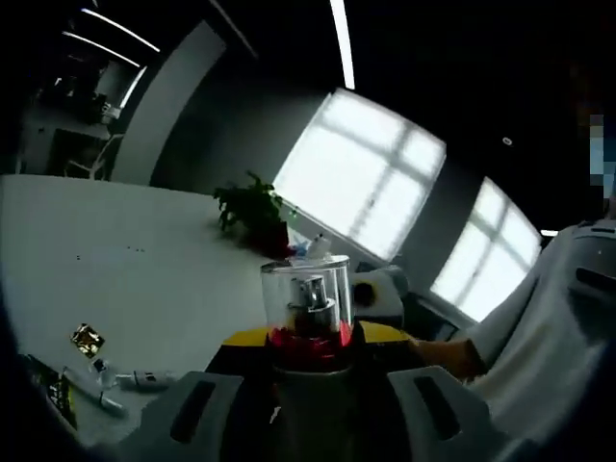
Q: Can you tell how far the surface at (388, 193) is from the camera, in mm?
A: around 2362 millimeters
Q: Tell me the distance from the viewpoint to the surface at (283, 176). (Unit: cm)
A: around 260.2 centimeters
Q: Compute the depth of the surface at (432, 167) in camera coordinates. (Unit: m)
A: around 2.196 meters
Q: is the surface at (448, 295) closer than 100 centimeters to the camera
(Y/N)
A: N
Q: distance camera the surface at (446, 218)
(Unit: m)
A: around 2.176 meters
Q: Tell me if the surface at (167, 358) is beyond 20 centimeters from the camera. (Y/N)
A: Y
